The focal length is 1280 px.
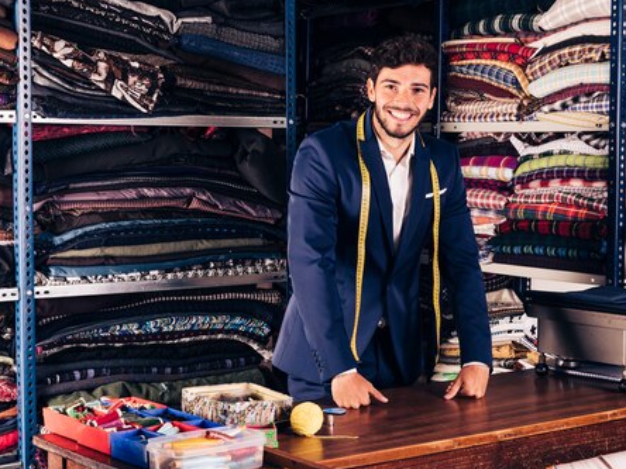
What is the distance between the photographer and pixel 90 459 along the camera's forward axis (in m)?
2.56

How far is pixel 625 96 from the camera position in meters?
4.03

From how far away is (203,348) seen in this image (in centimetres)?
434

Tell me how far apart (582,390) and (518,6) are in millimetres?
1687

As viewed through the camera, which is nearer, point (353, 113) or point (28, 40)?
point (28, 40)

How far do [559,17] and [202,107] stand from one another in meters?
1.22

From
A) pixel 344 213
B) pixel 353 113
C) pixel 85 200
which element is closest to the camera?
pixel 344 213

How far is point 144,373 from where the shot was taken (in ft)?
13.8

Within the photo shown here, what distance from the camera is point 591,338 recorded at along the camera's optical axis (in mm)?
3450

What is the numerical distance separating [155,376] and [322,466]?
1.90 meters

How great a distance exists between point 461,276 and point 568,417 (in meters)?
0.65

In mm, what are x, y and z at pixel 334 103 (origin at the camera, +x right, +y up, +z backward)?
(85, 512, -4988)

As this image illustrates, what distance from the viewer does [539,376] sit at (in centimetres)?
354

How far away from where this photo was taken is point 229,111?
431 cm

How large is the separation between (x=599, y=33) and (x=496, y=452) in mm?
1749

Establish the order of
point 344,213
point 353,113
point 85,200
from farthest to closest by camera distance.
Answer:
point 353,113, point 85,200, point 344,213

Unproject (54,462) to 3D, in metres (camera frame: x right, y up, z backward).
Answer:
(-0.54, -0.48, -2.71)

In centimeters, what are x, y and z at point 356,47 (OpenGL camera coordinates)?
(17, 73, -496)

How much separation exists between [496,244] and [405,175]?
1.10m

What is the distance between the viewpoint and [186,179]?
4260 millimetres

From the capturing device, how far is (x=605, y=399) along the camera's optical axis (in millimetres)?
3252

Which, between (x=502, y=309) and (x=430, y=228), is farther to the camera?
(x=502, y=309)

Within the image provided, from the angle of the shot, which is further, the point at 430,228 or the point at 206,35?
the point at 206,35
